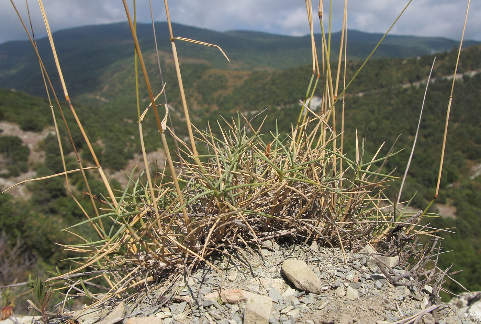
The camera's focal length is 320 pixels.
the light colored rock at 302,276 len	0.04 m.
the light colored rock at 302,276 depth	0.26 m.
